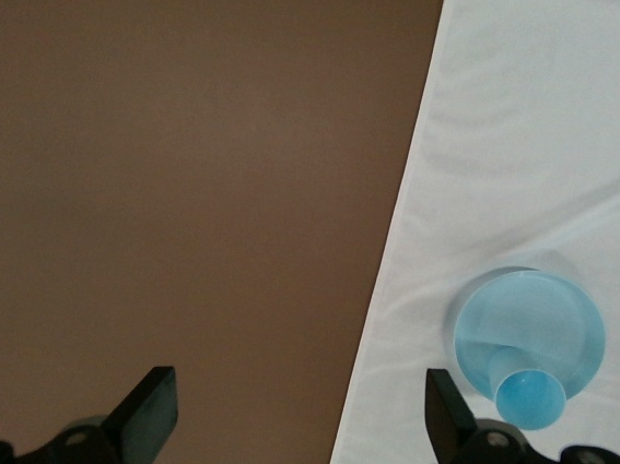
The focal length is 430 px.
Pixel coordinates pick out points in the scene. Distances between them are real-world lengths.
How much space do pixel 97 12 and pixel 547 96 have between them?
1.983 feet

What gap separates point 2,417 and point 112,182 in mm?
429

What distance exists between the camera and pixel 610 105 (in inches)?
19.54

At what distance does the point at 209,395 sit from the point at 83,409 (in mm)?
210

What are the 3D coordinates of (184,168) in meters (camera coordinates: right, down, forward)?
(-0.174, -0.088, 0.595)

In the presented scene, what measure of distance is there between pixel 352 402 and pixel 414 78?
44.6 cm

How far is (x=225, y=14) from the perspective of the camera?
561 millimetres

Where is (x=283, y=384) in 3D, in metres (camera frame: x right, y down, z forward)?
(-0.037, 0.219, 0.608)

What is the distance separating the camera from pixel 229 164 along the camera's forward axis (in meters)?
0.584

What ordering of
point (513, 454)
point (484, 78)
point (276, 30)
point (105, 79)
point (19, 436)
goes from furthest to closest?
point (19, 436) → point (105, 79) → point (276, 30) → point (484, 78) → point (513, 454)

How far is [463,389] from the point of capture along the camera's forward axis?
0.566 m

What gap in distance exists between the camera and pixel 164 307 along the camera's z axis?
625 millimetres

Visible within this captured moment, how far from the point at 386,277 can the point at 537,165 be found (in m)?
0.238

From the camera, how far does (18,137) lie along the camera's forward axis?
2.071 ft

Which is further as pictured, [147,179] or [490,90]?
[147,179]

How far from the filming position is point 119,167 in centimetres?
61.1

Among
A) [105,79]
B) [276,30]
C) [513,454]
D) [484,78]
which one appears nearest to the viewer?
[513,454]

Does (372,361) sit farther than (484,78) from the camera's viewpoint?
Yes

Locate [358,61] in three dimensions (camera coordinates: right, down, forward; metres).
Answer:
(0.062, -0.219, 0.540)

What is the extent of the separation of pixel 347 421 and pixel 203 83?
0.511 m

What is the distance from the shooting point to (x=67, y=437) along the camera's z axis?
0.106 metres

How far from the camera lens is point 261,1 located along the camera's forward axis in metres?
0.552

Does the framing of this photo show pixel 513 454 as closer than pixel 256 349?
Yes
